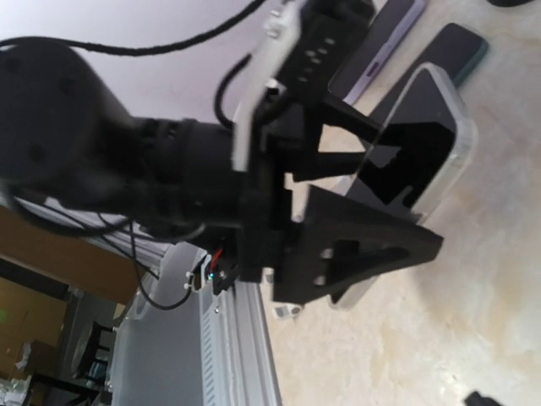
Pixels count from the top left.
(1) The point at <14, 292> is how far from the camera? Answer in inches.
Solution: 260.6
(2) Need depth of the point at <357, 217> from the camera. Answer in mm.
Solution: 187
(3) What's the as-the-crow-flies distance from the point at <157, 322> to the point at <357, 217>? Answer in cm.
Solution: 65.6
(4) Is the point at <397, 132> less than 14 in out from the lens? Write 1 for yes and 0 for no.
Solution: 1
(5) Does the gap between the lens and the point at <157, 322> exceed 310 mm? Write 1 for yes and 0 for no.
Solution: 1
